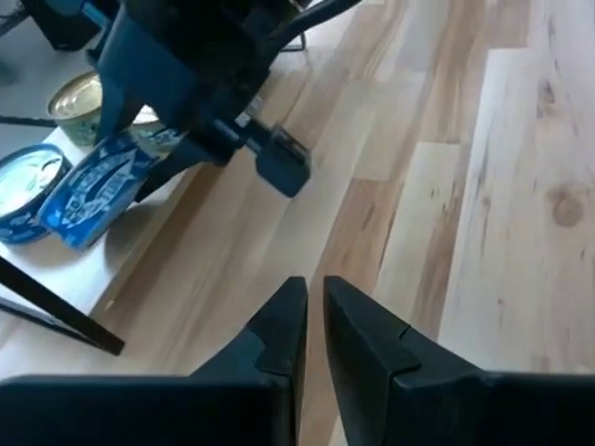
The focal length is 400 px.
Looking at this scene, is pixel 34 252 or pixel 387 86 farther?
pixel 387 86

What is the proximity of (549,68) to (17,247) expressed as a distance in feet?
1.57

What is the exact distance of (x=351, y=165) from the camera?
347 millimetres

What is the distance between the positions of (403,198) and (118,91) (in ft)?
0.69

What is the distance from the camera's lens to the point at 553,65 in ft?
1.22

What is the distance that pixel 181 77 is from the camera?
6.66 inches

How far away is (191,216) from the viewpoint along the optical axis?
0.35 metres

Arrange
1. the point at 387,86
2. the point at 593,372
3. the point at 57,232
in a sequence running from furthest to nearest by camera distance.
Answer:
the point at 387,86 → the point at 57,232 → the point at 593,372

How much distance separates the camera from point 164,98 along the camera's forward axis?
177 mm

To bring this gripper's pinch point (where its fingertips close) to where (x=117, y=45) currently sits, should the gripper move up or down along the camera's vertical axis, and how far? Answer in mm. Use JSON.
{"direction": "up", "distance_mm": 98}

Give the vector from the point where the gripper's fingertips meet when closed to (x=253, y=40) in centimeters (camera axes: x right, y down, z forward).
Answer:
(-2.7, -11.0, 8.8)

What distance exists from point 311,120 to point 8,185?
271 millimetres

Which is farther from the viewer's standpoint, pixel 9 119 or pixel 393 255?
pixel 9 119

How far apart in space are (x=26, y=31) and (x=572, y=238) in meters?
4.64

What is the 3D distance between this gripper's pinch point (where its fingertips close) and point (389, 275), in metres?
0.17

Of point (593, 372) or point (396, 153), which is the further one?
point (396, 153)

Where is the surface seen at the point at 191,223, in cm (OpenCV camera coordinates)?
(-9.2, 0.1, 34.6)

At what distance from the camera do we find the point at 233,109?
0.718 feet

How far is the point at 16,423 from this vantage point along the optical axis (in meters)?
0.04

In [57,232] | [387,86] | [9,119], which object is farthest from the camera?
[9,119]

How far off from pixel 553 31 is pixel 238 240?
37.0 centimetres

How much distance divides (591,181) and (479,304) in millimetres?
127

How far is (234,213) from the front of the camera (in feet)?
1.12

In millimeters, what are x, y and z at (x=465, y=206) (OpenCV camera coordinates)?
(121, -12, 295)

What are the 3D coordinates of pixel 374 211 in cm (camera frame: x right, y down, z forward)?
(5.9, -0.9, 31.0)

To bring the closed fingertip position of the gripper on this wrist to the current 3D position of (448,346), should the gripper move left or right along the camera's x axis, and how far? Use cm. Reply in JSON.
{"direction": "right", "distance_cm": 8.2}

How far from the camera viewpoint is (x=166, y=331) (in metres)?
0.28
